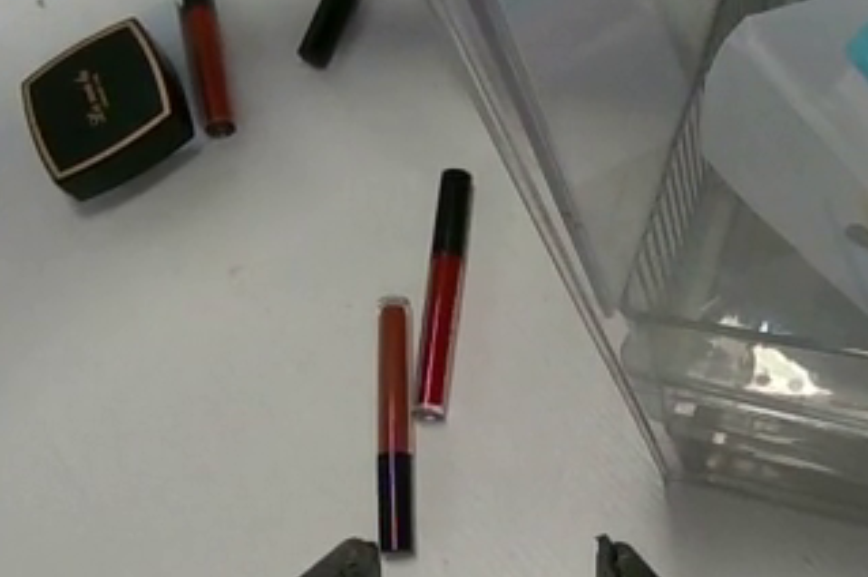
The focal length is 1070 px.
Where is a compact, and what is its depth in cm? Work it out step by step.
Position in the image: (110, 118)
Edge pixels: (35, 146), (176, 75)
Size in the image = sqrt((176 - 35)**2 + (146 - 75)**2) = 158 px
True size ~ 7.0 cm
Depth = focal length * true size / size in the image = 1070 * 7.0 / 158 = 47.4 cm
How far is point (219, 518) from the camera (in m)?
0.433
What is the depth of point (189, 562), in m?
0.431
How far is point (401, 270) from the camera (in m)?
0.444
